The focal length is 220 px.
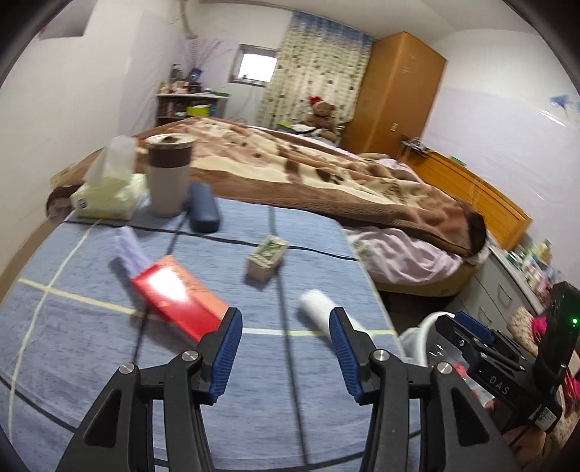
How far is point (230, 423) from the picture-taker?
5.87 inches

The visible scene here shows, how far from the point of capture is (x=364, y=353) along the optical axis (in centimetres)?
7.8

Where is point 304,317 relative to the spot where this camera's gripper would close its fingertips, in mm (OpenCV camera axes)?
(21, 42, 135)

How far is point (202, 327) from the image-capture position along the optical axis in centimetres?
19.5

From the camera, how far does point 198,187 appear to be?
399 millimetres

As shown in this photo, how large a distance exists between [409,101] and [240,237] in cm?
217.0

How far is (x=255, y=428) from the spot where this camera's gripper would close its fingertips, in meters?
0.12

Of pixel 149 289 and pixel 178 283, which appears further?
pixel 178 283

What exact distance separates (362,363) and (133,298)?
249 millimetres

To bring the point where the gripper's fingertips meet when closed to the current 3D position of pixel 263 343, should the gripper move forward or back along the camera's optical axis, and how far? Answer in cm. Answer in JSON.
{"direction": "forward", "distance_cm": 9.4}

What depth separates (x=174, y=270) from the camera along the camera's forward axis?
0.22m

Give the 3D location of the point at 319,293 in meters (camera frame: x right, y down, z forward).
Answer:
(0.039, 0.047, 0.272)

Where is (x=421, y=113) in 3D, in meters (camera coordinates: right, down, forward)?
(1.299, -1.366, 1.549)

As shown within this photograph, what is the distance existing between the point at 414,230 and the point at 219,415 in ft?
2.52

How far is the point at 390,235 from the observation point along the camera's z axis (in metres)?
0.65

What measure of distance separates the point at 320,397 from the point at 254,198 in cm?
47.9

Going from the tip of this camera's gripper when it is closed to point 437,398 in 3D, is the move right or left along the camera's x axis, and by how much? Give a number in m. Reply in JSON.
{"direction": "right", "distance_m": 0.051}

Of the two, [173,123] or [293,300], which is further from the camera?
[173,123]

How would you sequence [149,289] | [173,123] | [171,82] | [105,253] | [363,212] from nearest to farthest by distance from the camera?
[149,289] < [105,253] < [363,212] < [173,123] < [171,82]

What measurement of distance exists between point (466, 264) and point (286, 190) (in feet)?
2.68

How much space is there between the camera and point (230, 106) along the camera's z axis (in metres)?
2.11

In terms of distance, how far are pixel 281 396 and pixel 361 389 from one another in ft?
0.50

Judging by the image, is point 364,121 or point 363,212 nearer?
point 363,212

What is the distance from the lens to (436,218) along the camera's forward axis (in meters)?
0.79

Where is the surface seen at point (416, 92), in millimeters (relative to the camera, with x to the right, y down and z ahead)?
(1210, -1524, 1417)

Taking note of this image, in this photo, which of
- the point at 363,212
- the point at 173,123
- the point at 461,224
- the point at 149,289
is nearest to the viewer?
the point at 149,289

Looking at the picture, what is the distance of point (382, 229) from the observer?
0.65m
